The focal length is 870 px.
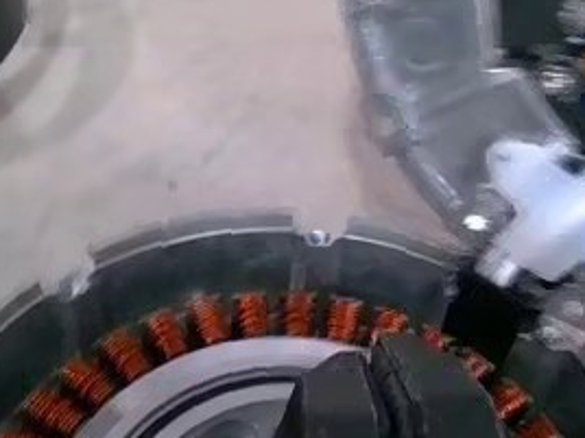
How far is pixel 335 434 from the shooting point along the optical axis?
69mm

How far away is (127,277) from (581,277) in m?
0.058

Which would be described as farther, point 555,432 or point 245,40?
point 245,40

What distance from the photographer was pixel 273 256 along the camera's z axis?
0.386 feet

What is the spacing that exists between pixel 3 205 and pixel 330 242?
0.069 m

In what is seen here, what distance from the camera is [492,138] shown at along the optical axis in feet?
0.350

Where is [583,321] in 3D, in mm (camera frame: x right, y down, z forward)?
(36, 13, 107)

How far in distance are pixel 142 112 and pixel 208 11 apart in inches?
1.36

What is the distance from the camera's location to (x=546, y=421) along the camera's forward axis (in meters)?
0.106

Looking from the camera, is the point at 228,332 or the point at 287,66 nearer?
the point at 228,332

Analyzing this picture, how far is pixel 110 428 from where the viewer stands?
101 mm

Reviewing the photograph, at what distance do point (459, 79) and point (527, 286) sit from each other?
0.089 ft

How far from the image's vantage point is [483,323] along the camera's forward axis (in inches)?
4.42

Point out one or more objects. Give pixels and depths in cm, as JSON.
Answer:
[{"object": "small white hinge", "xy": [566, 203], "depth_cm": 10.4}]

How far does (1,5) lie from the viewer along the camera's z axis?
165mm

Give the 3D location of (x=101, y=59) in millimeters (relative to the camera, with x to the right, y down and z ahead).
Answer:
(-40, -33, 183)

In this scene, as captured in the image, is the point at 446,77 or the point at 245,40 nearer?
the point at 446,77

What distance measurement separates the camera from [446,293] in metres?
0.115
